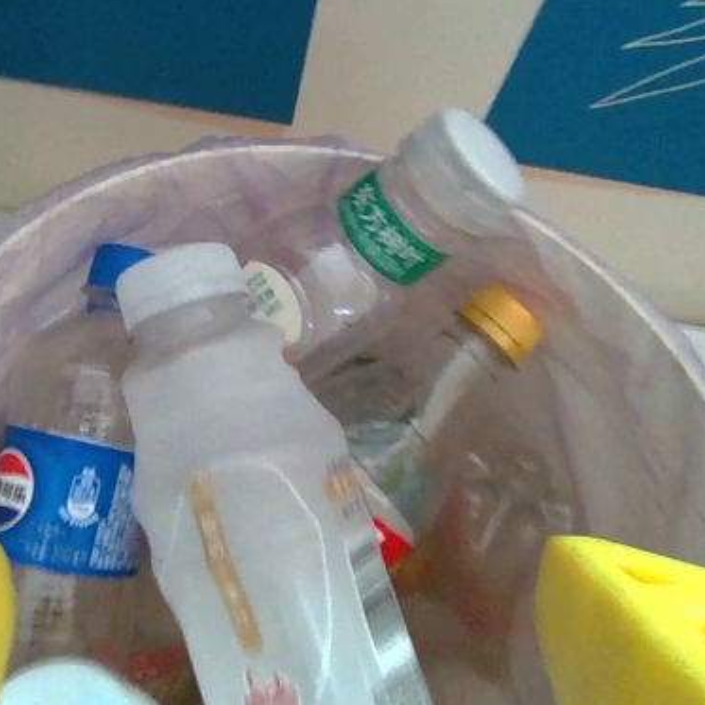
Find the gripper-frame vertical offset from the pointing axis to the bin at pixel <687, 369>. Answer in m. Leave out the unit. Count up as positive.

-0.050

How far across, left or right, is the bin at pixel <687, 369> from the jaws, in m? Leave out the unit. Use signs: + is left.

-0.134

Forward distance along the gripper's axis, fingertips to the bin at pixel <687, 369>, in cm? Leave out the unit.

13.6

